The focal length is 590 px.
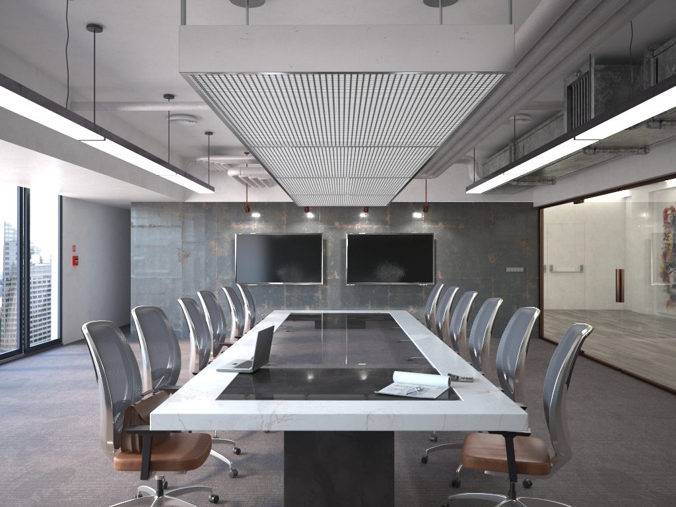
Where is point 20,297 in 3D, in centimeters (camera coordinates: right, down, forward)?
(-482, 67, 889)

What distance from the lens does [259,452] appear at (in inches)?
181

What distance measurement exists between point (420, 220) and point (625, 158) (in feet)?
13.6

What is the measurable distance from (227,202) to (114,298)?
3577 millimetres

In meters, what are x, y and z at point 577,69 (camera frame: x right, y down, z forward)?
(2.28, -1.75, 5.57)

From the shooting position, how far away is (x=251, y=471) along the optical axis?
4193mm

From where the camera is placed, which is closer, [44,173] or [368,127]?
[368,127]

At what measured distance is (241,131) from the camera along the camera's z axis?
3622 mm

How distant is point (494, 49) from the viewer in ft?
7.83

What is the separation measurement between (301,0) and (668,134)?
3.67 m

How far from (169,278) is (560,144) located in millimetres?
7941

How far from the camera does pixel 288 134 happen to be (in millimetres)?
3722

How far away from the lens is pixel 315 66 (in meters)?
2.39

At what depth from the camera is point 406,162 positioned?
16.0ft

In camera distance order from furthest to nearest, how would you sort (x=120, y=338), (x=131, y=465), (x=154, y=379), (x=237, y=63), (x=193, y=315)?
(x=193, y=315) > (x=154, y=379) > (x=120, y=338) > (x=131, y=465) > (x=237, y=63)

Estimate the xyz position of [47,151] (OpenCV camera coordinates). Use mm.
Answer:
(-2893, -1017, 5838)

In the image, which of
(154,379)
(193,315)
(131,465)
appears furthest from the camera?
(193,315)

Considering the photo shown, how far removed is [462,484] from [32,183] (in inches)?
278

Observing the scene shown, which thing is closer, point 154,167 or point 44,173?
point 154,167

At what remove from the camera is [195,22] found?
4.53 metres

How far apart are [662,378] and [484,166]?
5.14 metres

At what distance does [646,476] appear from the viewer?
161 inches
